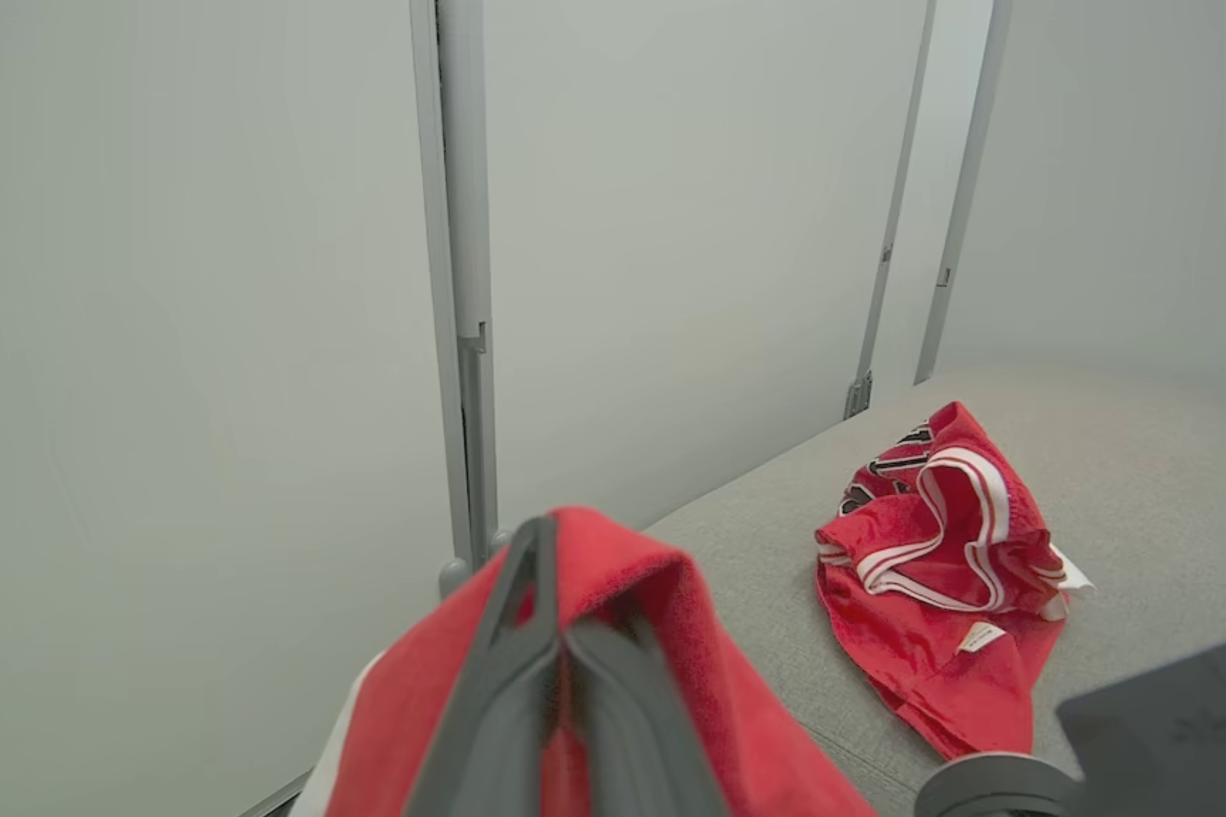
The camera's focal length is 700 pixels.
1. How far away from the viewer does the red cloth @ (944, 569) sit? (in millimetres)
~468mm
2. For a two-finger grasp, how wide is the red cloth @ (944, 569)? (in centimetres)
~13.8cm
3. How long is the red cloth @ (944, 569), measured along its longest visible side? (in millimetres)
~207mm
